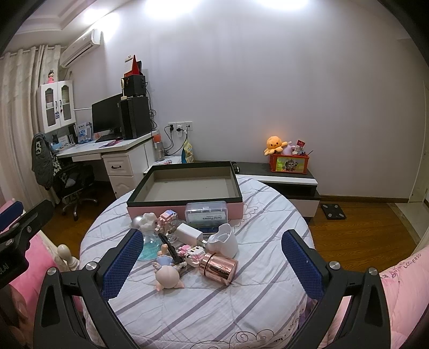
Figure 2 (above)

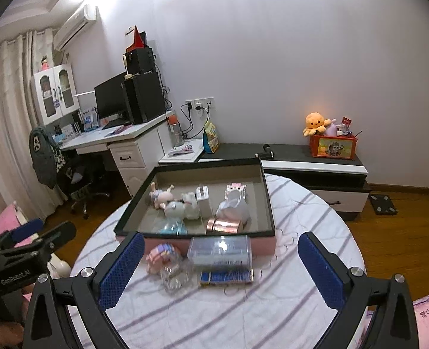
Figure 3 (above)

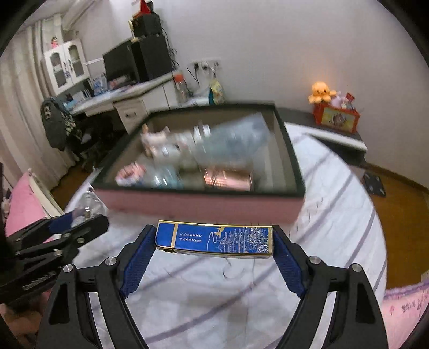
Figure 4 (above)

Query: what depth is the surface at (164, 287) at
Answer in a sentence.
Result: I'd estimate 14.7 centimeters.
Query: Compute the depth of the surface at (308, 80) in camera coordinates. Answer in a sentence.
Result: Its depth is about 87.2 centimeters.
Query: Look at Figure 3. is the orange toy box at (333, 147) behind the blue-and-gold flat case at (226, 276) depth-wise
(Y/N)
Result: Y
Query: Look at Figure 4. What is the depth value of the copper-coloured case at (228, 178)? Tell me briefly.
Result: 17.7 centimeters, roughly.
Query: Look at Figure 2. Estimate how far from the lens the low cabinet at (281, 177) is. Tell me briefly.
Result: Close to 122.9 centimeters.
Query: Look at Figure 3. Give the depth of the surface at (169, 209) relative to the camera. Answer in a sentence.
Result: The depth is 33.6 centimeters.
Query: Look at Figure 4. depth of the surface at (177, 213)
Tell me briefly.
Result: Somewhere near 19.6 centimeters.
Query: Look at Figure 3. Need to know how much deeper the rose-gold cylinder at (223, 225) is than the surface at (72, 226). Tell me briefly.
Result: Just about 14.9 centimeters.
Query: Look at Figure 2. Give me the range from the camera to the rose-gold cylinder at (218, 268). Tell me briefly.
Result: Depth: 23.5 centimeters.
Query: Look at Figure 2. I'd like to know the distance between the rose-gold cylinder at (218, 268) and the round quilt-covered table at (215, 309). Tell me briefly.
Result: Somewhere around 6.7 centimeters.
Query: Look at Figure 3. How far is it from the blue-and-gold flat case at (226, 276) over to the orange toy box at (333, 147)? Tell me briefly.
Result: ~115.9 centimeters
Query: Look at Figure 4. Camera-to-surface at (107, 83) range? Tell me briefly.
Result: Close to 143.7 centimeters.
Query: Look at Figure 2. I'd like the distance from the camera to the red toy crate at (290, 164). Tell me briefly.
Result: Close to 126.6 centimeters.
